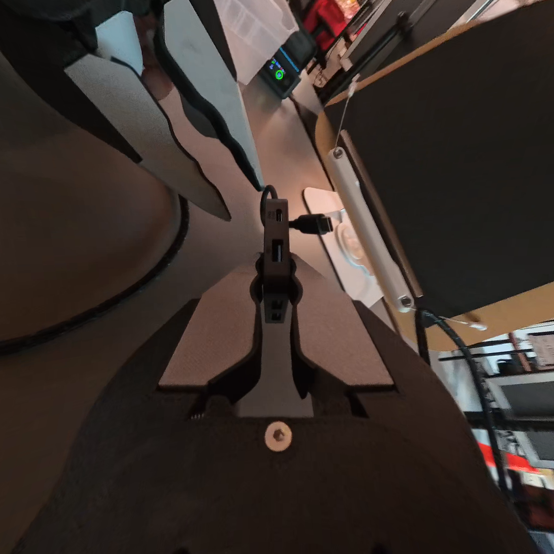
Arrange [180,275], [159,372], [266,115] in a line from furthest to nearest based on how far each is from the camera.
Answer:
[266,115] > [180,275] > [159,372]

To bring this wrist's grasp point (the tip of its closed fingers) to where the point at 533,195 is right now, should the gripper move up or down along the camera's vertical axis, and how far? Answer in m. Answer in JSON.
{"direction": "up", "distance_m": 0.075}

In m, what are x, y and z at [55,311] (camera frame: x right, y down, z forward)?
(-0.123, 0.019, 0.129)

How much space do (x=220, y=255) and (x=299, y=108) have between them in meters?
0.45

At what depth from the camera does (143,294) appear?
16.3 cm

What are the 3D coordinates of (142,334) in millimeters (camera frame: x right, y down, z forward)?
(-89, 38, 154)

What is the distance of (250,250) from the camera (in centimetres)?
25.3

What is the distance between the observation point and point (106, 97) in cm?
10.7

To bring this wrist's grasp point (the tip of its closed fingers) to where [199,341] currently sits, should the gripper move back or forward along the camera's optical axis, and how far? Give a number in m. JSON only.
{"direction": "back", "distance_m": 0.077}

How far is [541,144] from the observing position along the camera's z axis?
0.26 m

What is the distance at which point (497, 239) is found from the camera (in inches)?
10.03

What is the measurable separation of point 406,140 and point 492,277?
0.18 metres

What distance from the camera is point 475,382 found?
235mm

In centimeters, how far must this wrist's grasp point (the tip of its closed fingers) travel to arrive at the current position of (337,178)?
18.6

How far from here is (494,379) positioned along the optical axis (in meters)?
0.62

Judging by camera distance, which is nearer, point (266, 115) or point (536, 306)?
point (536, 306)

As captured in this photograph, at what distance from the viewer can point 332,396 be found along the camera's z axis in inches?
2.61

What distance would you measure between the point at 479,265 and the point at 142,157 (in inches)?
12.90

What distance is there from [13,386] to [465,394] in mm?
4366

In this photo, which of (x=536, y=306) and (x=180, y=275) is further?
(x=536, y=306)

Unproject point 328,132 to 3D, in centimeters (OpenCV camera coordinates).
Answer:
(6.5, -18.0, 29.0)

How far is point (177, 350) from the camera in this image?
0.240 feet

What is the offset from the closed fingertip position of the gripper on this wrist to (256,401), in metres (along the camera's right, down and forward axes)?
(-0.017, 0.118, 0.041)

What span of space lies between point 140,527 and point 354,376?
0.178 feet

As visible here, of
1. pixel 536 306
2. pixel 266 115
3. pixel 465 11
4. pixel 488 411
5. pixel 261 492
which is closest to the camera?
pixel 261 492

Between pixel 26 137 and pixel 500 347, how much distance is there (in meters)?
4.89

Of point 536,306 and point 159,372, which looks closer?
point 159,372
